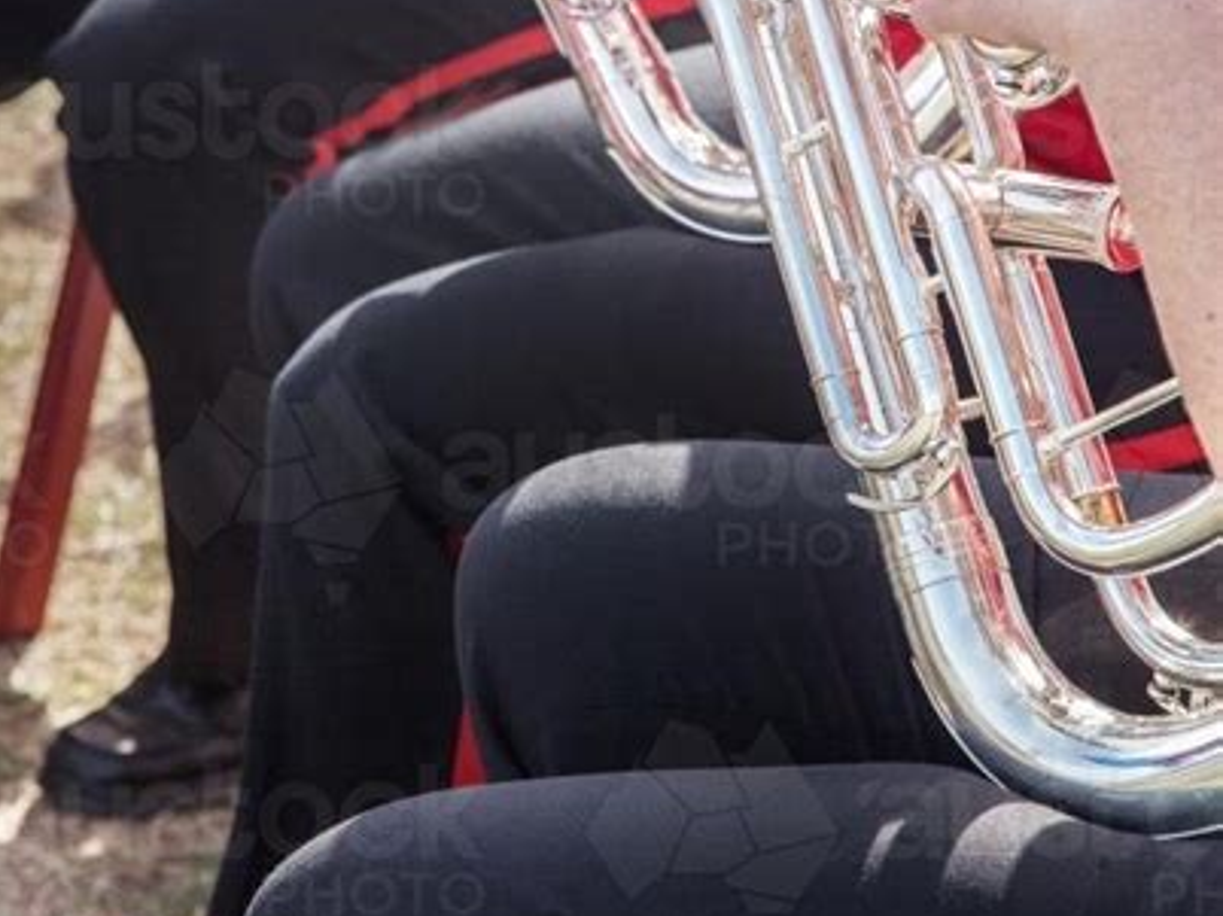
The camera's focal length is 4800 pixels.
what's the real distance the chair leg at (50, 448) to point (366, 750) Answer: 0.72m
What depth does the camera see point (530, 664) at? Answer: 2.33m
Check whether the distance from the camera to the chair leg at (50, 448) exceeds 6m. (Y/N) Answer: N
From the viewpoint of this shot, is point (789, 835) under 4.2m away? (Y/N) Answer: Y
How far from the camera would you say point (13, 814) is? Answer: 3.06m
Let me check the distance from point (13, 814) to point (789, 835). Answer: 1.04m
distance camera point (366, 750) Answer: 2.58m
